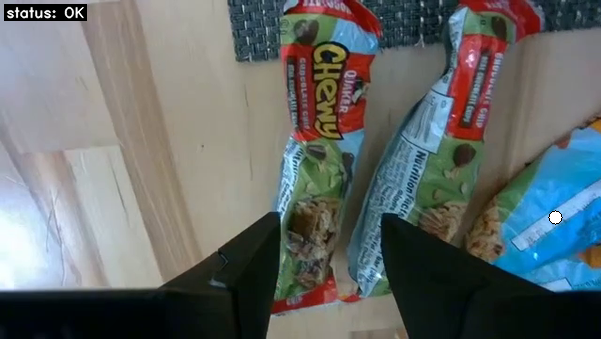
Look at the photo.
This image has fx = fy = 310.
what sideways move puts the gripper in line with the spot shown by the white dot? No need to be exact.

Roughly 3 in to the right.

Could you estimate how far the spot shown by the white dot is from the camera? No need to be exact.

Its depth is about 5 in.

